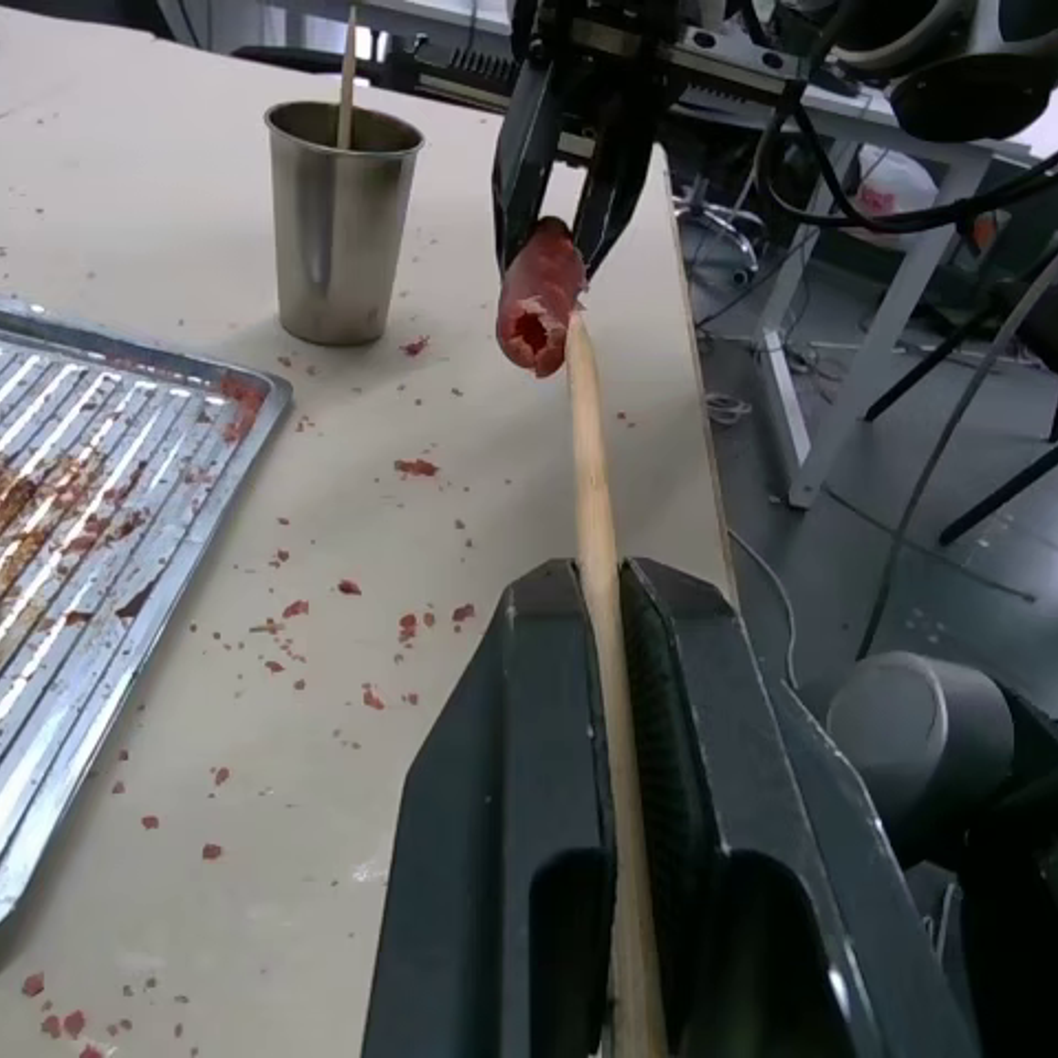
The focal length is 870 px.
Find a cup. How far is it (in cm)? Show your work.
Pixel: (340, 199)
Edge pixels: (343, 150), (343, 344)
Size in the image = 344 - 150 = 194 px
Actual size ≈ 7.9 cm
Distance = focal length * actual size / size in the image = 870 * 7.9 / 194 = 35.4 cm
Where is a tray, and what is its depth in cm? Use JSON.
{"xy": [40, 439], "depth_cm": 27.9}
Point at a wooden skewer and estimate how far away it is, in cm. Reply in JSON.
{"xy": [638, 1019], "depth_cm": 6.4}
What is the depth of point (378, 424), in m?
0.331
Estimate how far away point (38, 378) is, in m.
0.301
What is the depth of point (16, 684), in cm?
21.0
